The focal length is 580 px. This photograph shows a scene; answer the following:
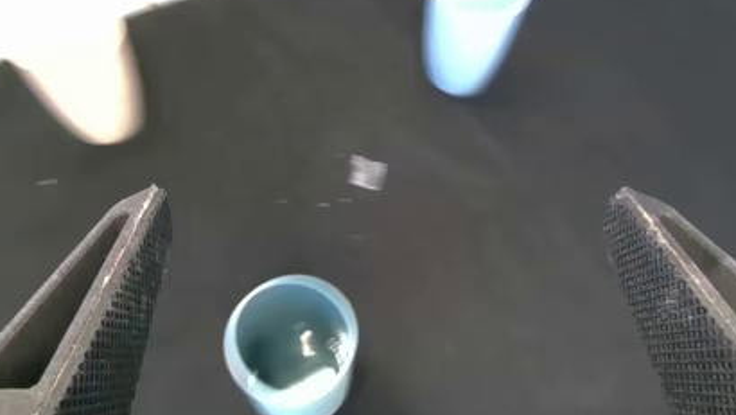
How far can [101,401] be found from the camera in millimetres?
86

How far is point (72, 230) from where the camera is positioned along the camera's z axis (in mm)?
454

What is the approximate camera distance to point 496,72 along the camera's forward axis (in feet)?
1.838

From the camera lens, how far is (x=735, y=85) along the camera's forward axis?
0.567 m

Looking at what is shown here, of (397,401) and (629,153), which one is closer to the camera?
(397,401)

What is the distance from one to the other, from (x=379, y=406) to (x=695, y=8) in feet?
1.736

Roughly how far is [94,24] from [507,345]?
0.406 m

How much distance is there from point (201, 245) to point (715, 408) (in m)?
0.407

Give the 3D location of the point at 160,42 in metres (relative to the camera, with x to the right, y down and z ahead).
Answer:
(-0.205, -0.163, 0.568)

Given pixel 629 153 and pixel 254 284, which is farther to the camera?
pixel 629 153

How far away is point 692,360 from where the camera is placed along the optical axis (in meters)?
0.096

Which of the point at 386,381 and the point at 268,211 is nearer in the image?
the point at 386,381

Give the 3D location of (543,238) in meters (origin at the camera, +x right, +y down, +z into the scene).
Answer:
(0.137, 0.025, 0.464)

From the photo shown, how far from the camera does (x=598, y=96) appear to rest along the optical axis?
0.551m

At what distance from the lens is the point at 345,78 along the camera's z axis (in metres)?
0.549

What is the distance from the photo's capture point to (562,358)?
41.4cm

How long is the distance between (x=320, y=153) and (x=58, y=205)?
0.223m
